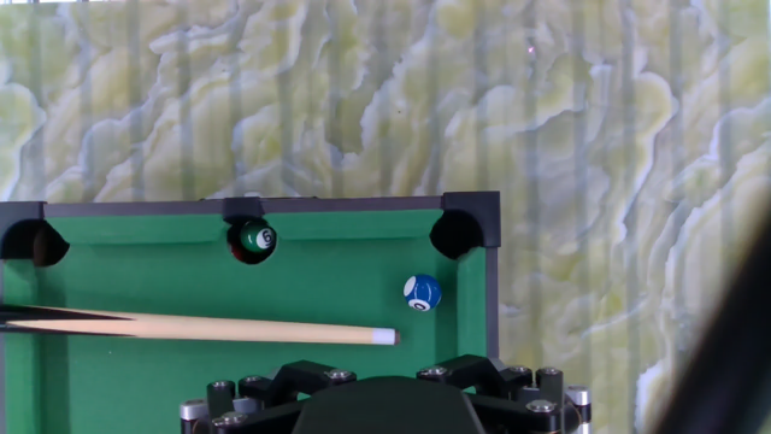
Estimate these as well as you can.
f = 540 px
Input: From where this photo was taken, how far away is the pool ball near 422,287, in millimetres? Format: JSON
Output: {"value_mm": 369}
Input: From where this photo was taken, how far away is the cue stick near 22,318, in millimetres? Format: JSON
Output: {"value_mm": 355}
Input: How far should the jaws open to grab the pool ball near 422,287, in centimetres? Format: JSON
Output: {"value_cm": 2.5}
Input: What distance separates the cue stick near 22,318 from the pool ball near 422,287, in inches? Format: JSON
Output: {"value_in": 10.4}
